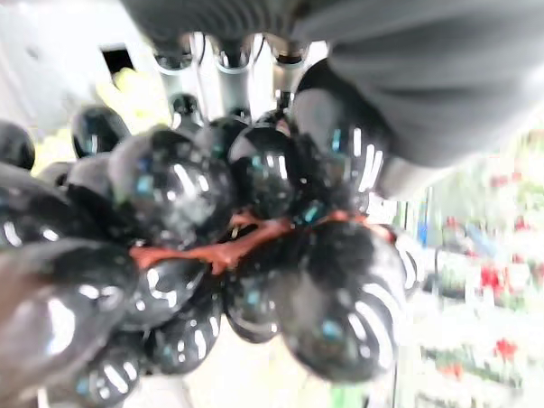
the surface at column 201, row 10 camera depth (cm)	7
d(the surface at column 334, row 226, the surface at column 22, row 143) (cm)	10
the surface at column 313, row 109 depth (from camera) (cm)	7
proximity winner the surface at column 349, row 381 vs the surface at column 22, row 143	surface at column 349, row 381
